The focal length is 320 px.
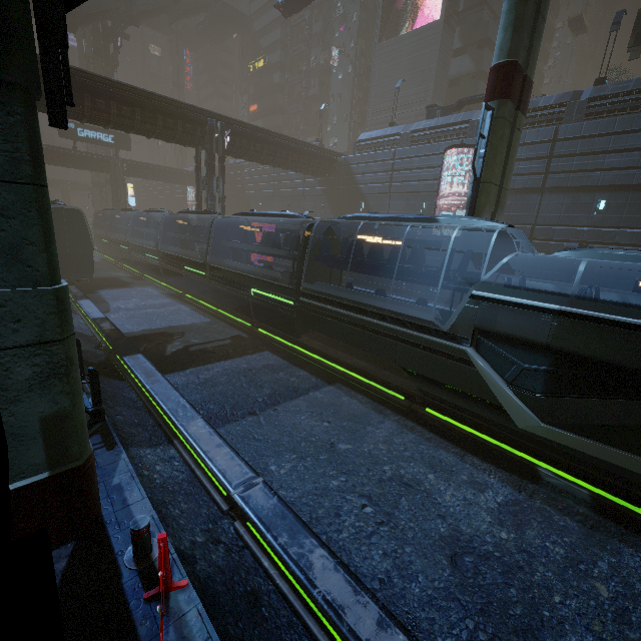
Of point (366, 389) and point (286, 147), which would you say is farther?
point (286, 147)

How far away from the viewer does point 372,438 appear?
9.23 metres

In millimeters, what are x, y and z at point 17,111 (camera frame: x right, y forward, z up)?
(-3061, 3238, 2110)

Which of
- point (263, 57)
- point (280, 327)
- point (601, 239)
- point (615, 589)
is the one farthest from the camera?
point (263, 57)

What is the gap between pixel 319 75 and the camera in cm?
5000

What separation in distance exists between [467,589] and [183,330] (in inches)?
620

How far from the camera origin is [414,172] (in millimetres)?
27125

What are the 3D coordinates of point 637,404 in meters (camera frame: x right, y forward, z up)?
(6.00, 6.07, -1.58)

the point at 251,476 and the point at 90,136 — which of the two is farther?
the point at 90,136

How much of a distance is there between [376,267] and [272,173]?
35992mm

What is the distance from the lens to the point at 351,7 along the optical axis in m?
43.9

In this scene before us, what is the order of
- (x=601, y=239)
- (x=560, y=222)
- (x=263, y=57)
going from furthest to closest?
(x=263, y=57)
(x=560, y=222)
(x=601, y=239)

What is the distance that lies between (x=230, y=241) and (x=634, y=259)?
50.5 ft

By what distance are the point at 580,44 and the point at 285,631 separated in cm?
10277

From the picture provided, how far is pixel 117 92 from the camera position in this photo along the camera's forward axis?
19.6 m

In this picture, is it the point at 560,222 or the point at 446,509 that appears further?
the point at 560,222

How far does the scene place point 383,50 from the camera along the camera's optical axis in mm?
39688

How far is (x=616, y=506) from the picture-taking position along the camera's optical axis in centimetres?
716

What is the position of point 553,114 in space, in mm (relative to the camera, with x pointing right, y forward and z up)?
(14929, 20547, 13195)

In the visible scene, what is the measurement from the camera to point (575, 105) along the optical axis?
19516mm

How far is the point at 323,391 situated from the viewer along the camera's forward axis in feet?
38.4

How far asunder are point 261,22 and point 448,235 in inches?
2162

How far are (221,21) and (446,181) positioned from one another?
57.8 meters
